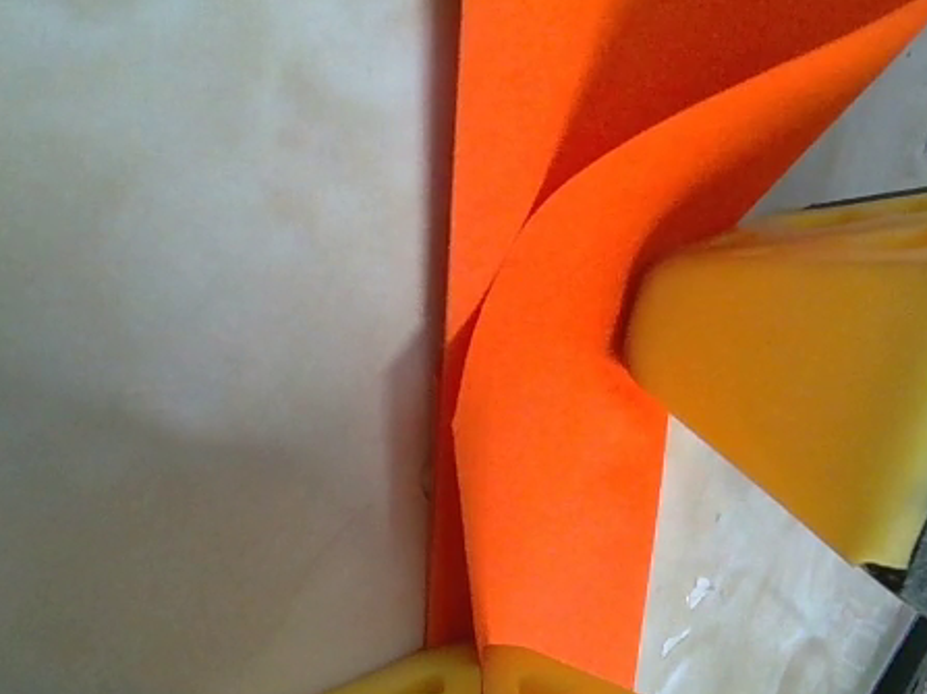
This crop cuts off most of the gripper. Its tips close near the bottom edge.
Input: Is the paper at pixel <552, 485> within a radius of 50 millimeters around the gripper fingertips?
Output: Yes.
